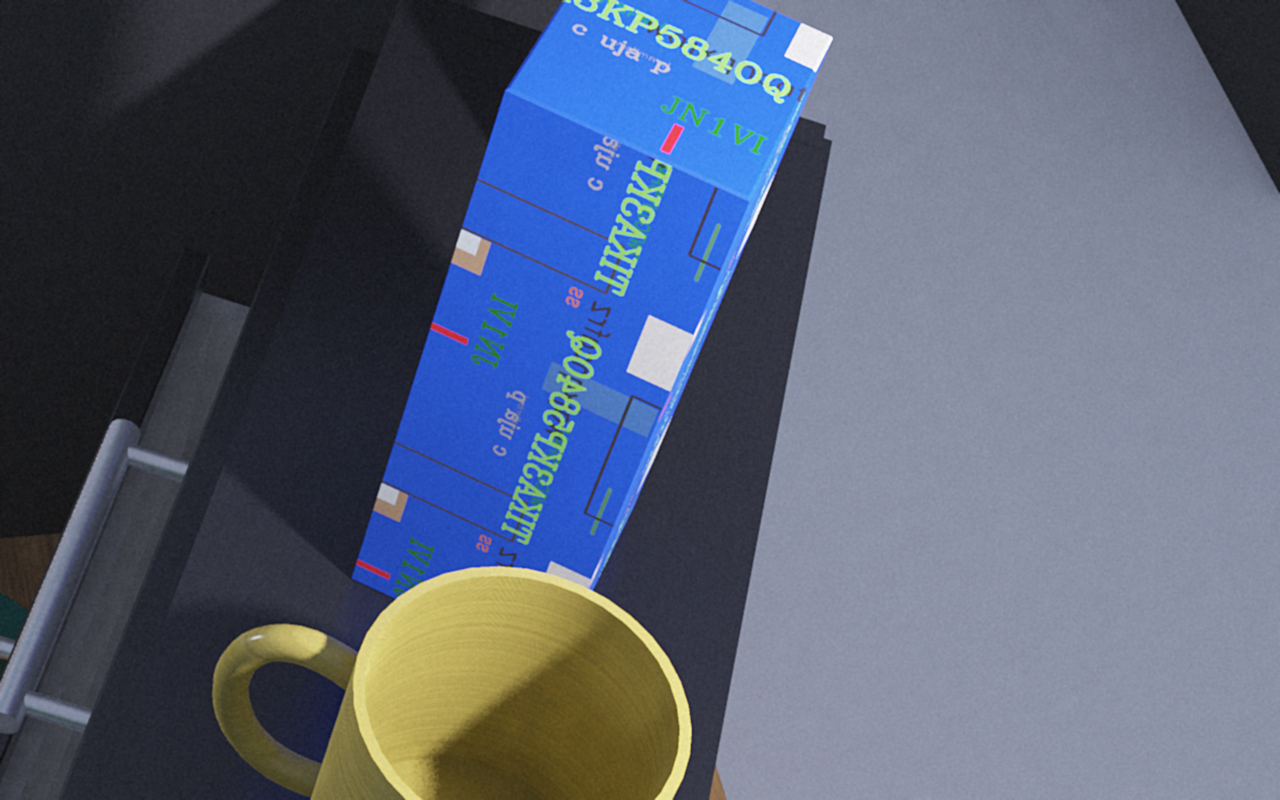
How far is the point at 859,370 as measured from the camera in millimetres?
2627

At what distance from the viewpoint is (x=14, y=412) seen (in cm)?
126.4

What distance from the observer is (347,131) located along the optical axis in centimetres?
100.9

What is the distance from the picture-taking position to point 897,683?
7.827 feet

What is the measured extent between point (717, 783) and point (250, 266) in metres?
0.35

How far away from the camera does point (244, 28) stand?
112.2 cm

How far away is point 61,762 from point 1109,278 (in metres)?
1.89

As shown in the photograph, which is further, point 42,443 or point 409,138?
point 42,443

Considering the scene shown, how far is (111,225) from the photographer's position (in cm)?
118.8

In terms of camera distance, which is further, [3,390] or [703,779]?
[3,390]

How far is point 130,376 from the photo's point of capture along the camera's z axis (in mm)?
1078

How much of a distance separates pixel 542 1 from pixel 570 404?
1.404ft

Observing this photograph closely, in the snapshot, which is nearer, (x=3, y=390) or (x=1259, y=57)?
(x=3, y=390)

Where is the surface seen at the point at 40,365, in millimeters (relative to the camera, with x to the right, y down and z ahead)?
(-271, -16, 1245)

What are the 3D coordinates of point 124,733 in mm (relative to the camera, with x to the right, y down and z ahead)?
(-149, 96, 795)

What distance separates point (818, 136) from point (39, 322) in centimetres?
38.2

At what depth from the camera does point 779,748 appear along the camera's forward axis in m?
2.31
